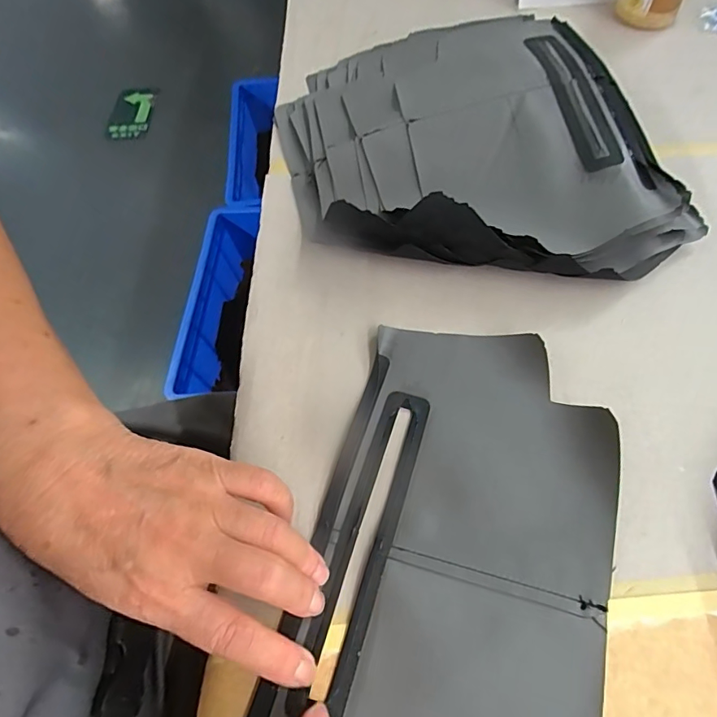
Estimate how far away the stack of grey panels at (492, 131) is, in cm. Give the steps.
Edge pixels: (277, 142), (685, 186)
True size ≈ 34.8 cm
Apparent size = √((685 − 277)² + (186 − 142)²) = 410 px
Focal length ≈ 470 px
Distance from the camera = focal length × true size / apparent size = 470 × 34.8 / 410 = 39.9 cm
